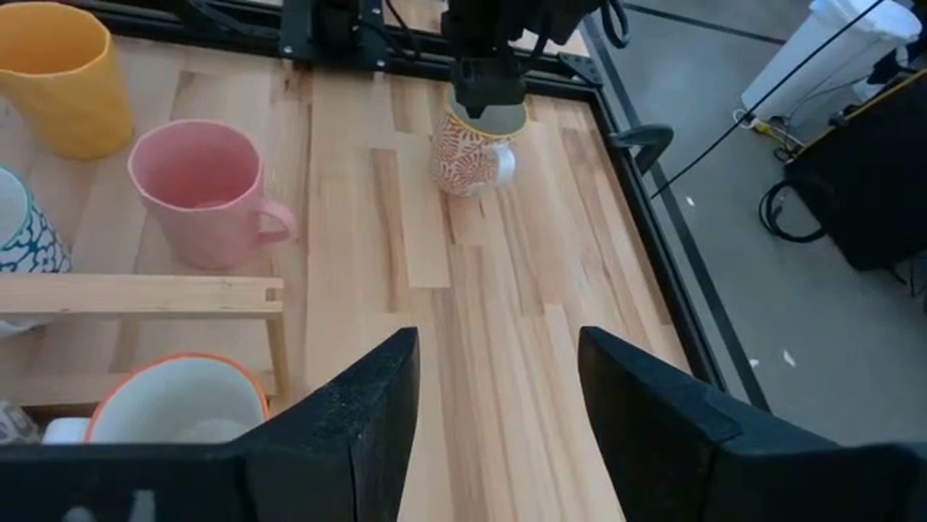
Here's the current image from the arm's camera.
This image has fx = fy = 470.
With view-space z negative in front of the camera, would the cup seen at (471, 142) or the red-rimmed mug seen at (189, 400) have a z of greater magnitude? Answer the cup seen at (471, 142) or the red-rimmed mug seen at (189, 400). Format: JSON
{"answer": "the cup"}
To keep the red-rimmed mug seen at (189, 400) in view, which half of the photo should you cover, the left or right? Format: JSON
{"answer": "right"}
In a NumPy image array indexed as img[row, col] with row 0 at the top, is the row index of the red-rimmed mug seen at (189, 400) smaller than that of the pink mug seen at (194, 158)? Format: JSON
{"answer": "no"}
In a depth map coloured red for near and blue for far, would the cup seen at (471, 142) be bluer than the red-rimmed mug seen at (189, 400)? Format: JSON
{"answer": "yes"}
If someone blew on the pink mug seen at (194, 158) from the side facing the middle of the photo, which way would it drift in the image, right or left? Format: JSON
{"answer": "left"}
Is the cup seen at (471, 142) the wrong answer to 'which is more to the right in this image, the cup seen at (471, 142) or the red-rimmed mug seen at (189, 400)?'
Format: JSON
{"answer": "no"}
